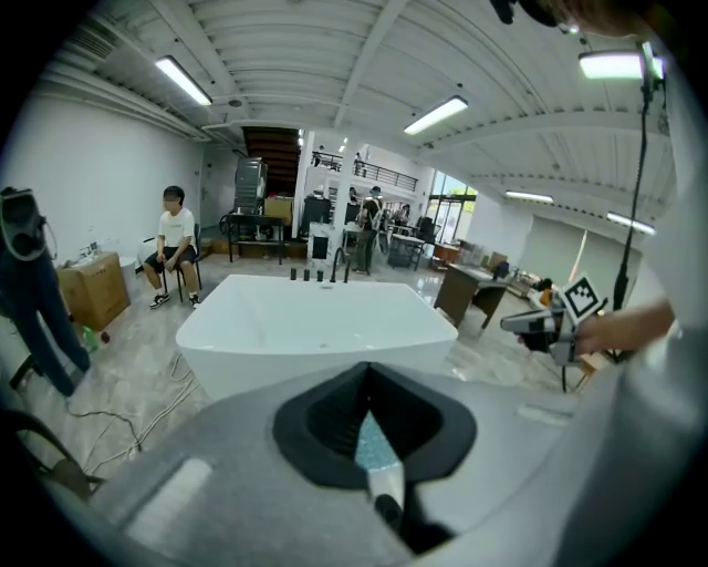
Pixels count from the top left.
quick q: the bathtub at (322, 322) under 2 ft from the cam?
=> No.
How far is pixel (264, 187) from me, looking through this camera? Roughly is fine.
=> 10 ft.
